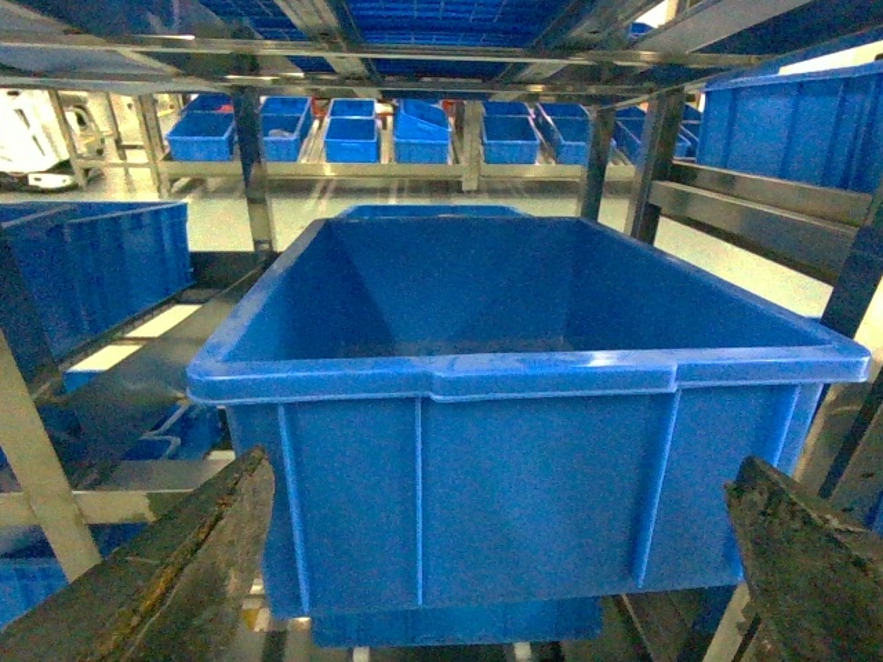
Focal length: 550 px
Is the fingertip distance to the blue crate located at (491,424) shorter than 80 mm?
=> No.
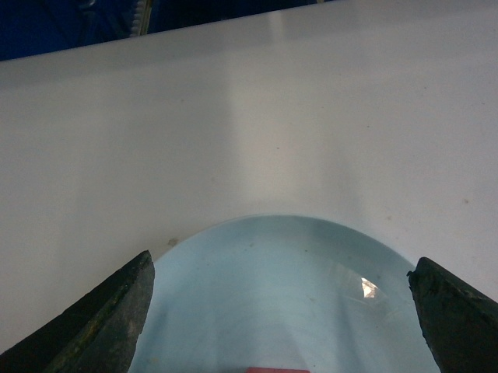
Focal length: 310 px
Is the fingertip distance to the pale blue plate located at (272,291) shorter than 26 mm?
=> No.
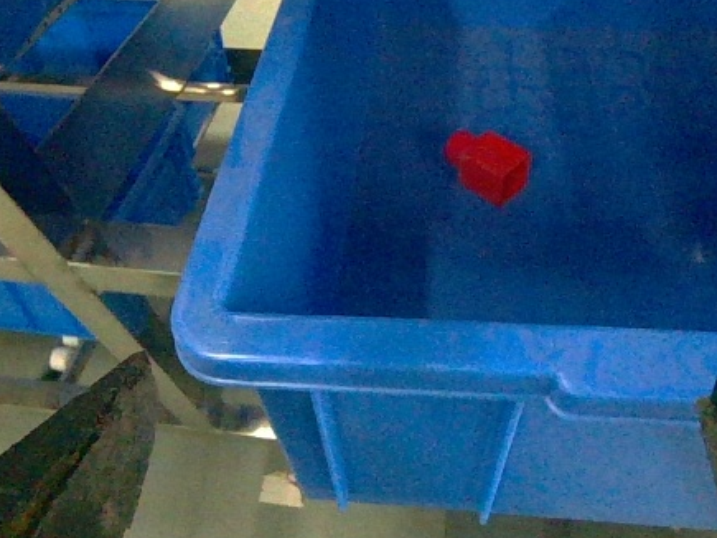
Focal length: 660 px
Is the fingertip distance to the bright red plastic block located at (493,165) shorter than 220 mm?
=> No.
